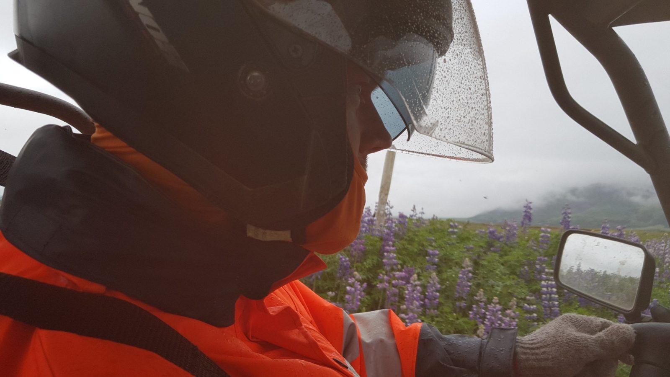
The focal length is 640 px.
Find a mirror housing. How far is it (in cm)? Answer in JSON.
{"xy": [642, 265], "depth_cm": 112.7}
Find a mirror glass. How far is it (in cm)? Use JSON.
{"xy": [602, 269], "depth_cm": 121.6}
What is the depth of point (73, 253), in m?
0.869
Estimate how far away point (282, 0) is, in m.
0.957
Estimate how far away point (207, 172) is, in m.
0.960
